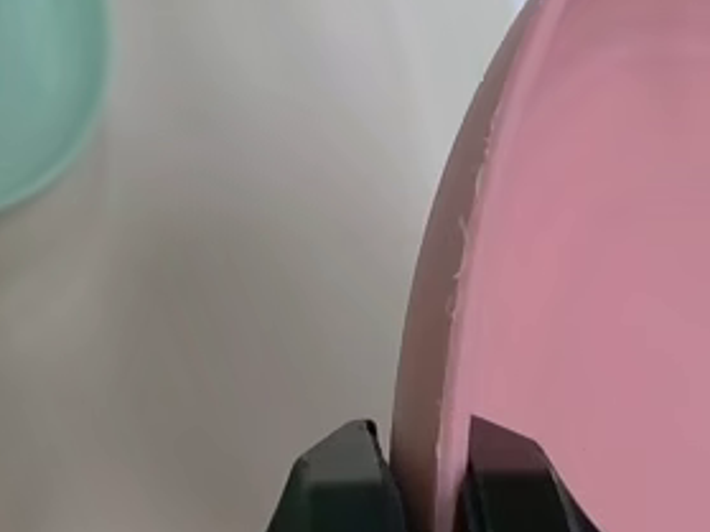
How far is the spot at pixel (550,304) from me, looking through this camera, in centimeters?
roughly 13.3cm
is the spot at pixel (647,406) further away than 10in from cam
no
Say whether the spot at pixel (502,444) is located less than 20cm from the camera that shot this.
yes
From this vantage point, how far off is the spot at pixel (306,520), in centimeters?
roughly 7.3cm
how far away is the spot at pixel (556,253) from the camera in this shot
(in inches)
roughly 5.3in
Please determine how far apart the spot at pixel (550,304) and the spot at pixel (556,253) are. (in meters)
roughly 0.007m
